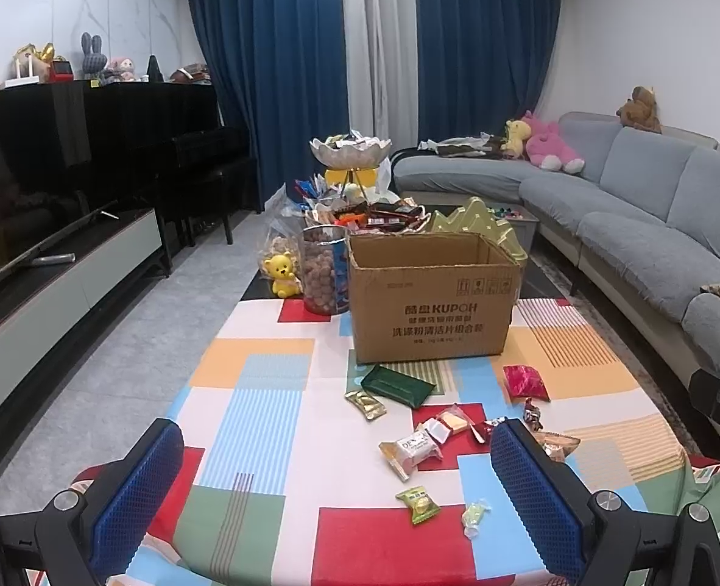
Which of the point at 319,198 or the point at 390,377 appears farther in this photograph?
the point at 319,198

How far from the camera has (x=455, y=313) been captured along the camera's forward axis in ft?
1.673

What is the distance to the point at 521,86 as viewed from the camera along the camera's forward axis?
248.3cm

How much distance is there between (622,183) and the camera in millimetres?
1731

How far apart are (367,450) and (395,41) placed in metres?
2.911

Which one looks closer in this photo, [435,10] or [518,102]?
[435,10]

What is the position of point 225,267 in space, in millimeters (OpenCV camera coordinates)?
(-724, -140, 1928)

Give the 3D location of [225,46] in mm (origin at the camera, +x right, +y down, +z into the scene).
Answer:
(-1004, -1946, 2333)

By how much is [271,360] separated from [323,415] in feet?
0.482

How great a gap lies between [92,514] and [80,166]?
198.6 cm

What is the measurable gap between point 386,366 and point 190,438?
0.292m

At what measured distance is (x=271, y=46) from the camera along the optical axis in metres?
2.351

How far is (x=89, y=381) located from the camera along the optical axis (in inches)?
42.77

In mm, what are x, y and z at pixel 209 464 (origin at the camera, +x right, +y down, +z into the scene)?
(-175, 199, 379)

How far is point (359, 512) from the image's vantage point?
13.07 inches

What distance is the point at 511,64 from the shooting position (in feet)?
7.900

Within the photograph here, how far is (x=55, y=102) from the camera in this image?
1.099 m

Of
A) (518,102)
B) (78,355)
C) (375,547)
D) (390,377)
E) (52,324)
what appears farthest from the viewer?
(518,102)

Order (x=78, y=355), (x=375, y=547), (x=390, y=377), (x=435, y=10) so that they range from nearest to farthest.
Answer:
(x=375, y=547)
(x=390, y=377)
(x=78, y=355)
(x=435, y=10)

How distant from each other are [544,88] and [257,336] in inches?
124.50

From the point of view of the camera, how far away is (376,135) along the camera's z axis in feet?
8.852

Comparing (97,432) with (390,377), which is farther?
(97,432)

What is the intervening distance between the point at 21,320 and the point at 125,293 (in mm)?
777
